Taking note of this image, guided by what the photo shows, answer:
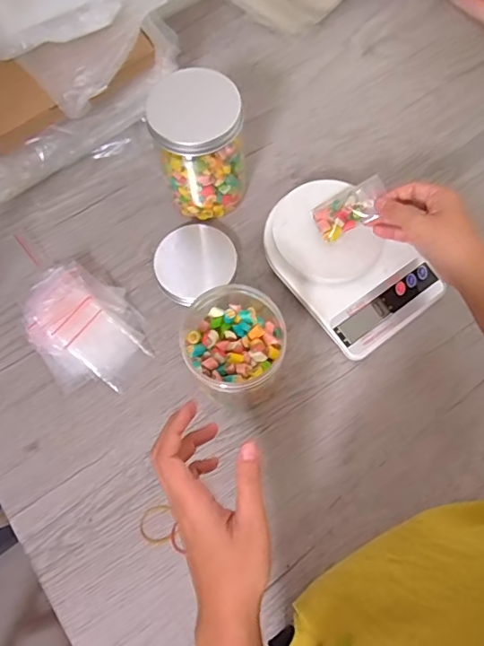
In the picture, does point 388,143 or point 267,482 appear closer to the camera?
point 267,482

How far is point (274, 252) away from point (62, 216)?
0.26 m

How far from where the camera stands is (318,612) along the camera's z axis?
0.30 meters

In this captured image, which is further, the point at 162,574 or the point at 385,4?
the point at 385,4

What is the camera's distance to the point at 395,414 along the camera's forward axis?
1.608ft

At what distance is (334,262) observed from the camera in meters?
0.52

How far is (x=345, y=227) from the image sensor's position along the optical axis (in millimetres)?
507

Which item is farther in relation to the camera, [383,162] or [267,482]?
[383,162]

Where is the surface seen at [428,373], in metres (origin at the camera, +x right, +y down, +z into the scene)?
(0.184, 0.050, 0.503)

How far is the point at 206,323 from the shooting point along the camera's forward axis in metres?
0.47

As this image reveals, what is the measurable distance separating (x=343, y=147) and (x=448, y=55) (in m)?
0.21

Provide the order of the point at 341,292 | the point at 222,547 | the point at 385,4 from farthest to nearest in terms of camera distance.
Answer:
the point at 385,4 → the point at 341,292 → the point at 222,547

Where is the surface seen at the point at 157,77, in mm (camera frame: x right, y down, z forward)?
(-96, -278, 578)

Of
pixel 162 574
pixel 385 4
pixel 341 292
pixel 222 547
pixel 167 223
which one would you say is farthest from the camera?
pixel 385 4

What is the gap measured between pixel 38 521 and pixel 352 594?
0.31 metres

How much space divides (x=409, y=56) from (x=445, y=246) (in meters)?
0.37

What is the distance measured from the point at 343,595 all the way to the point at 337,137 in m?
0.50

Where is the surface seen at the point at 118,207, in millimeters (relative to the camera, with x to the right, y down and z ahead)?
(-143, -134, 593)

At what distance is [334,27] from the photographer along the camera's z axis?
2.257ft

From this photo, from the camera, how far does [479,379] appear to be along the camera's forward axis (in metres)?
0.49

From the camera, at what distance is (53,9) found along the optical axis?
0.50 m

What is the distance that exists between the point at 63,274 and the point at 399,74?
0.49 meters

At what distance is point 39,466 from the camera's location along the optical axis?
0.49 meters
